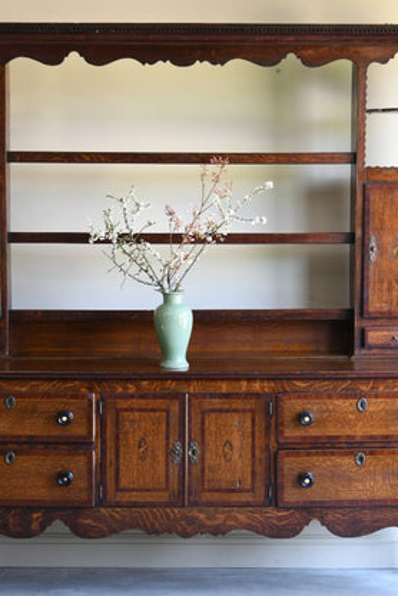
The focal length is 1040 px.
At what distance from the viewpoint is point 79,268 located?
14.6 ft

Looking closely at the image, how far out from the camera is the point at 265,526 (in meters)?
3.94

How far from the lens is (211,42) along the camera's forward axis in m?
4.13

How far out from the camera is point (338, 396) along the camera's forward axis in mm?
3919

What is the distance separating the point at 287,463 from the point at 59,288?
4.14 feet

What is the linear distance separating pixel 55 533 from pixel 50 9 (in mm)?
2230

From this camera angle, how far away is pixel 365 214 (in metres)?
4.19

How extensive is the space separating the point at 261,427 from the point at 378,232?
93 centimetres

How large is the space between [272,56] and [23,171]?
1.15 meters

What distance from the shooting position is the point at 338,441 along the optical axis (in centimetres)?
392

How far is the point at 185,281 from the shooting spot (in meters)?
4.47

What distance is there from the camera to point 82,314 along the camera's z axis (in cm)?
429

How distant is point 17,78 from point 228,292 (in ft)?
4.19

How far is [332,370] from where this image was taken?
12.9ft

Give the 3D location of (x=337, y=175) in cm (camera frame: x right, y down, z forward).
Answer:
(59, -52, 448)

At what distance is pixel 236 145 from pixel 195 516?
1.58 meters

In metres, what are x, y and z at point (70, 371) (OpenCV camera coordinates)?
(-0.48, 0.27, 3.87)

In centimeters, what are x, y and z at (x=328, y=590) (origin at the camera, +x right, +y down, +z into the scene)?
(52, 118, 421)
